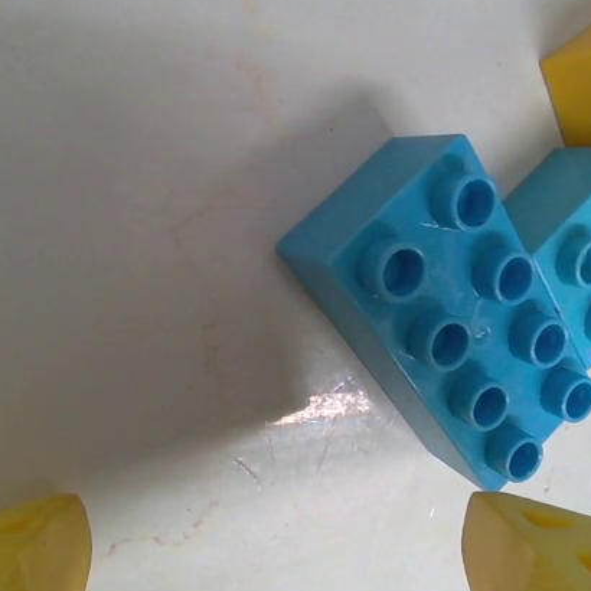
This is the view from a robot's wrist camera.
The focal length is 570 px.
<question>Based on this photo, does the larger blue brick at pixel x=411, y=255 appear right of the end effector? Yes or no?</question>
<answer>Yes.</answer>
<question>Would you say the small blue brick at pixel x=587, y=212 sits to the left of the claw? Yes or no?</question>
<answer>No.</answer>
